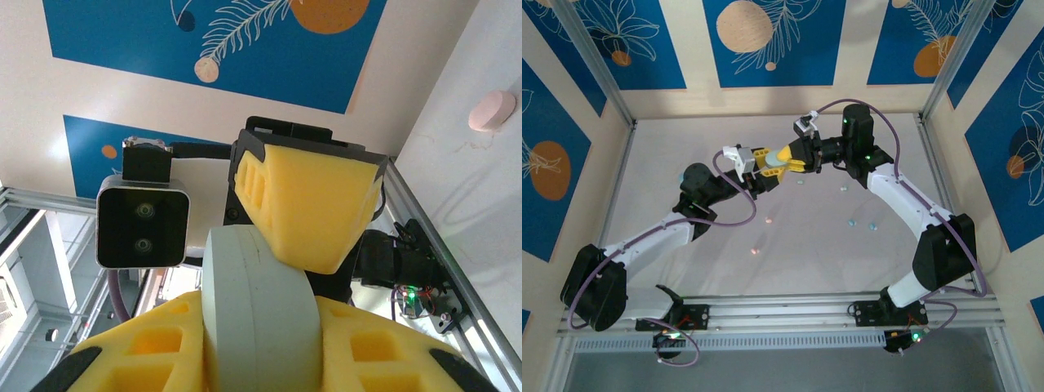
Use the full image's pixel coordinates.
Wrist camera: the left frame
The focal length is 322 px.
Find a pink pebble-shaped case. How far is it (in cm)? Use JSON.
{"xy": [492, 110], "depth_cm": 42.9}
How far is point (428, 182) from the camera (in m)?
0.580
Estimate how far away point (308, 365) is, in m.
0.074
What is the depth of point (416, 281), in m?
0.508
